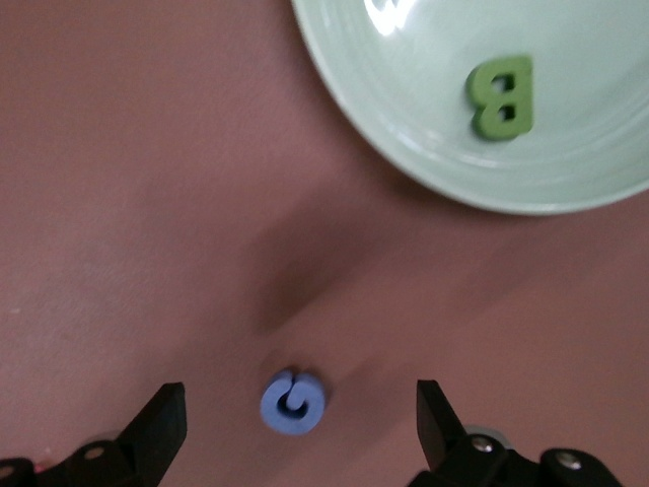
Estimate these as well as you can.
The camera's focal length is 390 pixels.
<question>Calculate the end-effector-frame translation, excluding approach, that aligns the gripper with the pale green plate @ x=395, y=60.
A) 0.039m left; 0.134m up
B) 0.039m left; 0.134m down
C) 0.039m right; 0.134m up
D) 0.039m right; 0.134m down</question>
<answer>C)</answer>
